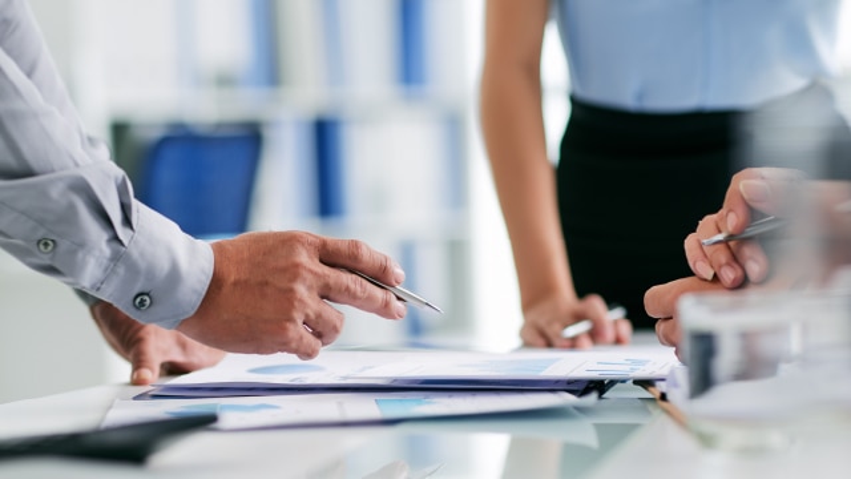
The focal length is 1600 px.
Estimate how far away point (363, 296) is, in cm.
106.6
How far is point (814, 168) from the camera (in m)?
0.95
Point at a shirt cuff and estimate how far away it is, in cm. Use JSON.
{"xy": [158, 272], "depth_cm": 108.1}
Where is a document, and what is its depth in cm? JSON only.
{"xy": [422, 371], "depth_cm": 107.5}
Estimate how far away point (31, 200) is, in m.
1.06
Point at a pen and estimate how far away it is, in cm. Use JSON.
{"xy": [400, 293], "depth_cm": 107.9}
